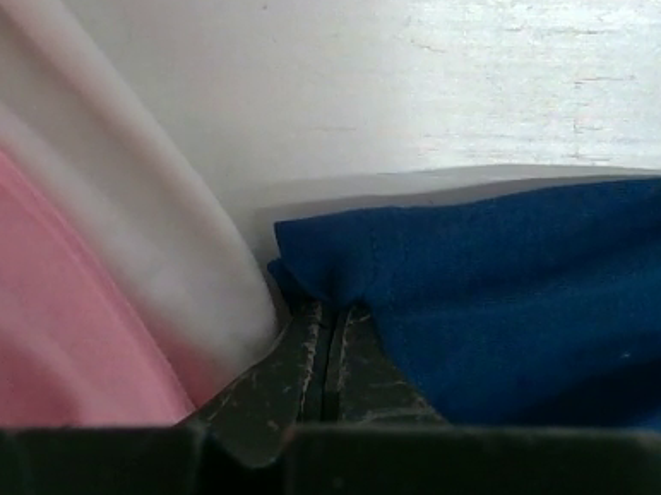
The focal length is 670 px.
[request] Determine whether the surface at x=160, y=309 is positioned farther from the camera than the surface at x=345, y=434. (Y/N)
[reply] Y
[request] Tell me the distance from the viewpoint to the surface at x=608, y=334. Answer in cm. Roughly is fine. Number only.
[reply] 15
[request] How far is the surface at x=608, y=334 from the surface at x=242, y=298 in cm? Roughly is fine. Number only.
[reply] 8
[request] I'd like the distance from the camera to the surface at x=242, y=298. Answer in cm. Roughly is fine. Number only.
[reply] 15
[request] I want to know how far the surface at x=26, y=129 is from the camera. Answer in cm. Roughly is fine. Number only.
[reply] 14
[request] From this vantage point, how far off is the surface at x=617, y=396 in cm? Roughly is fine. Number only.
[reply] 15
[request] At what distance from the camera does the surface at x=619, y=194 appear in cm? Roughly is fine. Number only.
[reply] 14
